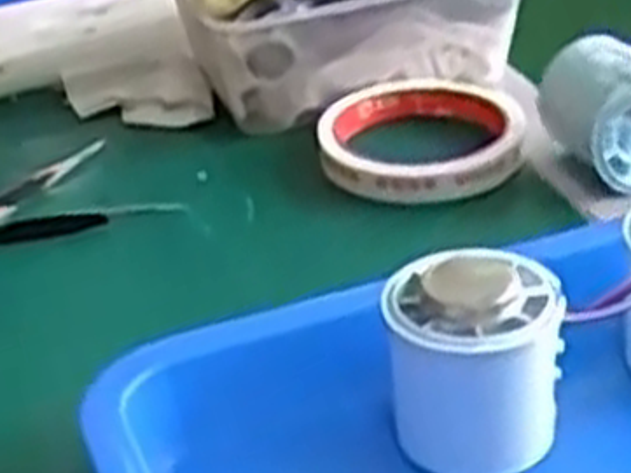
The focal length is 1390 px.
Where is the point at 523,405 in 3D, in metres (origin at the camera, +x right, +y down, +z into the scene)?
(0.063, 0.051, 0.421)

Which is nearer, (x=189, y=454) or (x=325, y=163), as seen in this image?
(x=189, y=454)

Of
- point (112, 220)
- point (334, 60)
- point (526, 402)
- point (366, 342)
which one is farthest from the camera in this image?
point (334, 60)

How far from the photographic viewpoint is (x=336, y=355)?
466 millimetres

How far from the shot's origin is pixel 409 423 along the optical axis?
17.37 inches

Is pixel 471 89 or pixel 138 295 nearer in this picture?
pixel 138 295

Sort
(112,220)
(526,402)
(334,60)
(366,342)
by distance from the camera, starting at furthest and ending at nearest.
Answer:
(334,60)
(112,220)
(366,342)
(526,402)

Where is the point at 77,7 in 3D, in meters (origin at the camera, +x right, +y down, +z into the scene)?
(-0.125, -0.121, 0.736)

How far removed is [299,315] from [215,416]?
43 mm

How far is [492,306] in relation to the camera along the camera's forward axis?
41.5cm

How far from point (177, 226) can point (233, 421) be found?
145 millimetres

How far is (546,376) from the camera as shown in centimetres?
42.1

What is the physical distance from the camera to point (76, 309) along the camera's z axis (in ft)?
1.95

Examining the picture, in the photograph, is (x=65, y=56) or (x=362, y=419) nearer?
(x=362, y=419)

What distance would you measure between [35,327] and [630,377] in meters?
0.26

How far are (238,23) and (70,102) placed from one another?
13.0cm

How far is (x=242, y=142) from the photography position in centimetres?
64.4

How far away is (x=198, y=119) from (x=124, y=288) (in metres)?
0.12

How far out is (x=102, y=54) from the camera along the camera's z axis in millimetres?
692

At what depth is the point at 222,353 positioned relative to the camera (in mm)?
458

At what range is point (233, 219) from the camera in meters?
0.58

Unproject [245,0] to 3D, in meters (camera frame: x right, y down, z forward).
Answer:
(-0.031, -0.105, 0.618)

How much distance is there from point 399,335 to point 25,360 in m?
0.23
